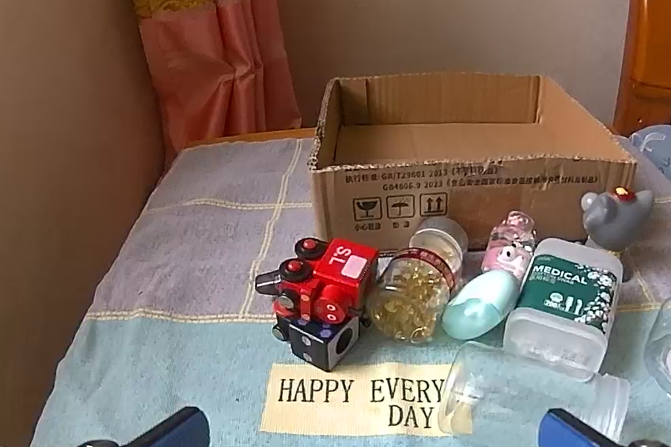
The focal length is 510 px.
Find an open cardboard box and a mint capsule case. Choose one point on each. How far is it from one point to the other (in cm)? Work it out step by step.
Open cardboard box: pixel (470, 190), depth ≈ 35.9 cm
Mint capsule case: pixel (480, 306), depth ≈ 28.8 cm
Gap across the image ≈ 8.2 cm
Depth gap = 35.9 - 28.8 = 7.1 cm
Distance = sqrt(gap across the image^2 + depth gap^2) = sqrt(8.2^2 + 7.1^2) = 10.8 cm
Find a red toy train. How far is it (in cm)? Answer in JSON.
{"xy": [323, 292], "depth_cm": 28.9}
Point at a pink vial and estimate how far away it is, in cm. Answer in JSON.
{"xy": [510, 244], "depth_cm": 34.7}
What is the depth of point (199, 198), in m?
0.471
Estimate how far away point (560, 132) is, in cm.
50.5
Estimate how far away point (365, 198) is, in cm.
35.9
